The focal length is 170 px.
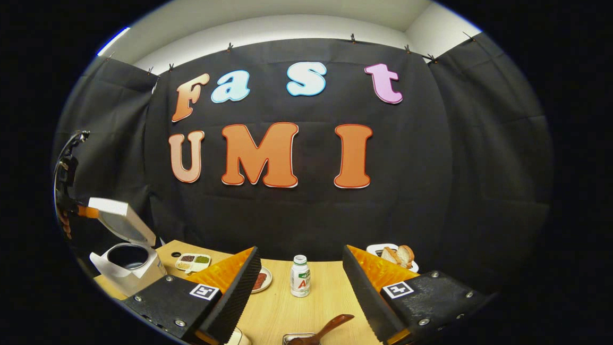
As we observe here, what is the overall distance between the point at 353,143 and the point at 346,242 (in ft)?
1.619

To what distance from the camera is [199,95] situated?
2.242 ft

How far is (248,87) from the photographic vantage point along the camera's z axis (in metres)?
0.673

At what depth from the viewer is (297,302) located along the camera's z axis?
0.383 metres

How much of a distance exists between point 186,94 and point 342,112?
0.855 m

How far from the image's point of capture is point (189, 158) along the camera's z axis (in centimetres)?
71.4

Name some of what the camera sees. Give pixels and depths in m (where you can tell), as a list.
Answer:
- rice cooker (130, 268)
- wooden table (288, 308)
- wooden spoon (325, 329)
- small bottle (299, 277): 0.392 m

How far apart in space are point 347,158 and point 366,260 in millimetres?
589

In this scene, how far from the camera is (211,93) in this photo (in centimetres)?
67.9

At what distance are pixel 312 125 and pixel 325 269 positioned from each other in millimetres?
672

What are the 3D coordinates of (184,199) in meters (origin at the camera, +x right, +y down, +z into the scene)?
(-0.670, 0.168, 0.747)

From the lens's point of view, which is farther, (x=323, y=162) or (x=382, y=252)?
(x=323, y=162)

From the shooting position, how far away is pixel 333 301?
1.253ft

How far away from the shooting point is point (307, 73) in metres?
0.655

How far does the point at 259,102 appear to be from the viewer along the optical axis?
675mm

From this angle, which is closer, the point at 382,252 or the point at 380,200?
the point at 382,252

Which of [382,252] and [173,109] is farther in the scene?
[173,109]

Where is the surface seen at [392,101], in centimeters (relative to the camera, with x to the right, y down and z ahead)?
(40.2, -37.2, 65.0)
